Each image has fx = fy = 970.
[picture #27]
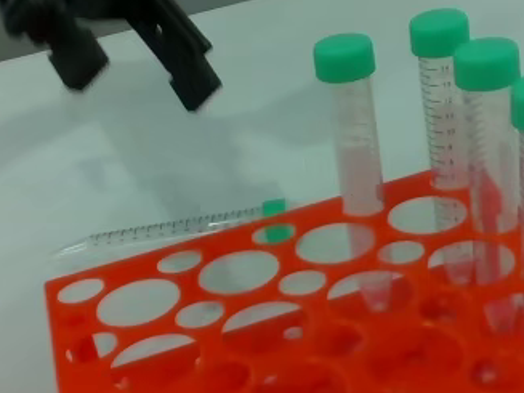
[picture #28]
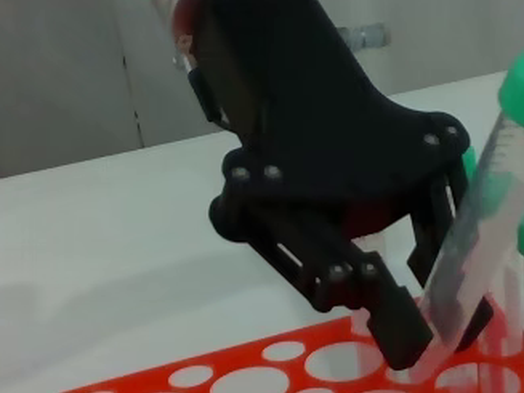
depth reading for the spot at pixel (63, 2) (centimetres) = 201.7
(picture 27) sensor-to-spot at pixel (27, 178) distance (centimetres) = 57.9
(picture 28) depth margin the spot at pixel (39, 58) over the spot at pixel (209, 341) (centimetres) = 154.1
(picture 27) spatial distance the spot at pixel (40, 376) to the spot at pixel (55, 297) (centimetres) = 5.3
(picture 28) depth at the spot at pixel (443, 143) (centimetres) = 31.8
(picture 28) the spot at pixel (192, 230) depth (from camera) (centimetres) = 64.4
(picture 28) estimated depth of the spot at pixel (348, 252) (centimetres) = 29.3
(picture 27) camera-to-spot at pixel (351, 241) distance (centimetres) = 39.0
